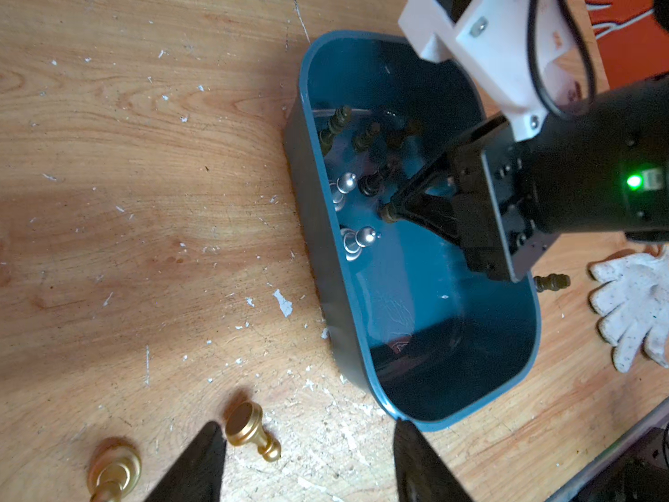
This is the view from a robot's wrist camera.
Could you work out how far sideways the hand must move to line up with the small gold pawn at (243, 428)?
left: 0.035 m
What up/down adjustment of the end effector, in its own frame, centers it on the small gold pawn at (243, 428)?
down: 0.073 m
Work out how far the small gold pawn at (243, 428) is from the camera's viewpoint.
0.178 m
